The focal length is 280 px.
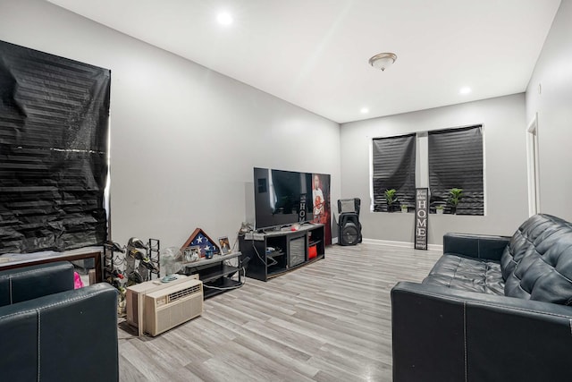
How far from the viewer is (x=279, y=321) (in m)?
2.41

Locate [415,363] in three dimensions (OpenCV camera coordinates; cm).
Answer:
(57, 76, 124)

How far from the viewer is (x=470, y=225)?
5.03 meters

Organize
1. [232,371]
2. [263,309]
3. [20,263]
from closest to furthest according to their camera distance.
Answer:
[232,371]
[20,263]
[263,309]

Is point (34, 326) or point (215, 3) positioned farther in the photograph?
point (215, 3)

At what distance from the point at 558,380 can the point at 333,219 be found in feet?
16.9

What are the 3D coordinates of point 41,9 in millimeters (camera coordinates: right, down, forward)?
(-1988, -1476, 2281)

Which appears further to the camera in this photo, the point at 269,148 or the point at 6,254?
the point at 269,148

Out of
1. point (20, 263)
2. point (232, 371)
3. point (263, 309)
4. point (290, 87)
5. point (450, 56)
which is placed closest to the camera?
point (232, 371)

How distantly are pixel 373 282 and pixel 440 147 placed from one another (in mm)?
3301

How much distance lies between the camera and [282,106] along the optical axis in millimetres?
4820

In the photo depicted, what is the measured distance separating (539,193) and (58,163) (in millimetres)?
5025

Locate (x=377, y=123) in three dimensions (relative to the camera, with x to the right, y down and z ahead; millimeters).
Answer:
(1970, -1441, 6031)

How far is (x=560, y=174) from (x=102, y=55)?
4269 mm

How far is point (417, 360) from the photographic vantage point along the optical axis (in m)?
1.23

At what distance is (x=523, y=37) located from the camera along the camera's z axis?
2.90 m

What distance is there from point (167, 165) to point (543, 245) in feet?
10.7

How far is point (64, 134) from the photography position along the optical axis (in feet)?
7.79

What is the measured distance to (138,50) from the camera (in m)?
2.91

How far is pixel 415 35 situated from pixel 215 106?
95.6 inches

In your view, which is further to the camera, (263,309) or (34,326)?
(263,309)

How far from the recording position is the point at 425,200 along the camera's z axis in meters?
5.37

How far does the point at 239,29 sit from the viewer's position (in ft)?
8.95
